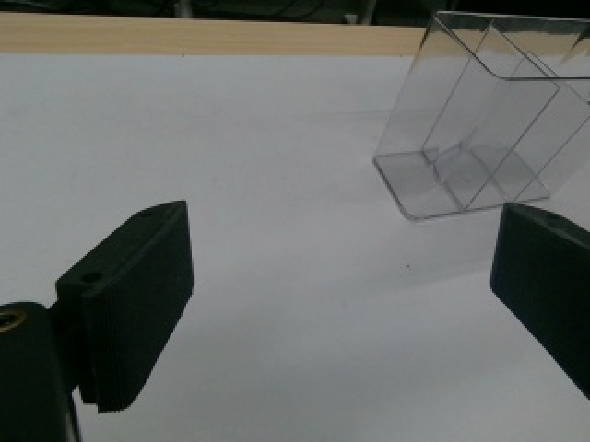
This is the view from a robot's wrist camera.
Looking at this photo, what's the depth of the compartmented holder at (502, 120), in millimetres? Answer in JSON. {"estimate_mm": 190}
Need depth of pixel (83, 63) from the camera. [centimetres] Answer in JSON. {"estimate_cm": 29.0}
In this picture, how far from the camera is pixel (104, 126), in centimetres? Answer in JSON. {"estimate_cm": 25.5}
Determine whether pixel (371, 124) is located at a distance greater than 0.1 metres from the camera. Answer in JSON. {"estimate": true}
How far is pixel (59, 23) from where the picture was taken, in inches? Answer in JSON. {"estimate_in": 13.8}
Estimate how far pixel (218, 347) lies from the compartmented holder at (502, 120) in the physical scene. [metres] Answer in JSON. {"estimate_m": 0.172}
